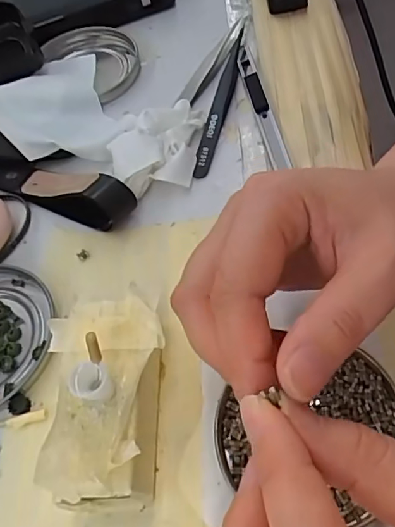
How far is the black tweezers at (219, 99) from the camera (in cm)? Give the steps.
Opposite edges: (244, 23), (196, 178)
Actual size parallel to the image plane ≈ 10.8 cm
Size in pixels = √((244 - 196)² + (178 - 23)²) = 162 px
Focal length ≈ 480 px
Distance from the camera = focal length × actual size / size in pixels = 480 × 10.8 / 162 = 32.0 cm
